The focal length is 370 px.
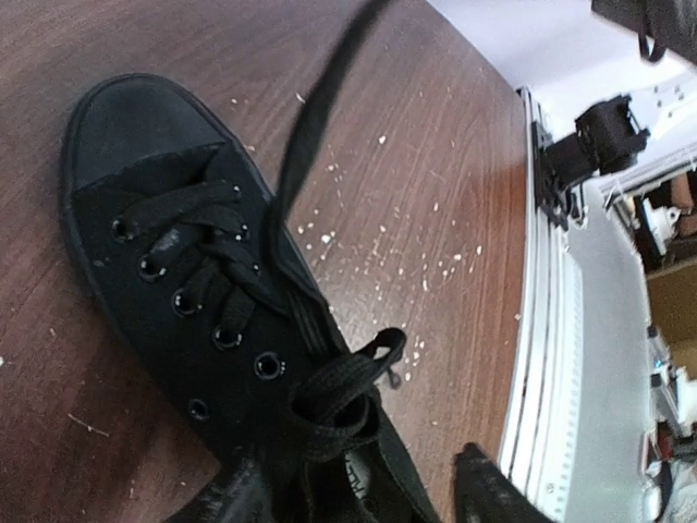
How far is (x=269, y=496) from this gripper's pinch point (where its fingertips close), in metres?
0.029

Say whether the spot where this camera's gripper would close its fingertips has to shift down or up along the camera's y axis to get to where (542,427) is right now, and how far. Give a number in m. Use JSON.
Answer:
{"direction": "down", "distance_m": 0.081}

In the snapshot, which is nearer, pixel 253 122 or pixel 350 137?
pixel 253 122

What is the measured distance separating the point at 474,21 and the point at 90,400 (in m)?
0.649

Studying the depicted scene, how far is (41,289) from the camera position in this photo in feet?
0.361

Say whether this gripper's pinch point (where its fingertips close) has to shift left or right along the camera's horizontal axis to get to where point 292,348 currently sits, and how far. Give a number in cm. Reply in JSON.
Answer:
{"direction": "left", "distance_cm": 2.2}

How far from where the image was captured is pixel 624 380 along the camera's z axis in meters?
0.433

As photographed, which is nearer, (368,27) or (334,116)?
(334,116)

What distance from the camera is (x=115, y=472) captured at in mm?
107

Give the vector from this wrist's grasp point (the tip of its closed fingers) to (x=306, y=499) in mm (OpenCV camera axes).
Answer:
(-18, 22, 11)

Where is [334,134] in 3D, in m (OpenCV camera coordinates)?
(-0.015, -0.092, 0.232)

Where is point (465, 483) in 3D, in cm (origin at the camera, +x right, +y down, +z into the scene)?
(2.7, 5.3, 7.9)

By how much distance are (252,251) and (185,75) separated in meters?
0.132

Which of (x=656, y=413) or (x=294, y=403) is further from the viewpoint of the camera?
(x=656, y=413)

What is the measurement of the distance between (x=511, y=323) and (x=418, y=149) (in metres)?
0.161

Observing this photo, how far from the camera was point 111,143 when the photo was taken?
10.3 cm

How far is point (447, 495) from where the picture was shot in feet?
0.637

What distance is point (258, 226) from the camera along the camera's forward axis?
5.48 inches

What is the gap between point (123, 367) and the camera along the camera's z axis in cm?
12.3

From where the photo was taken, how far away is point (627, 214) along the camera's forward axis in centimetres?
79.1

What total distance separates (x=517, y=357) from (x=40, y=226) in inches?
12.77

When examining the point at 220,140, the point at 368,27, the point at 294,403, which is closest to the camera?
the point at 294,403

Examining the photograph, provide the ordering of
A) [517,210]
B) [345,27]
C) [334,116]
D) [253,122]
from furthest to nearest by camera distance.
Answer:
[517,210] → [345,27] → [334,116] → [253,122]

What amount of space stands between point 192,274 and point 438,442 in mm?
173

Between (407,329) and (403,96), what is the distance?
20.7cm

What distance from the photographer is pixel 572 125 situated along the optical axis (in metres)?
0.587

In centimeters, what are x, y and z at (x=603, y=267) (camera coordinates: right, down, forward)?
(39.2, -0.9, 49.5)
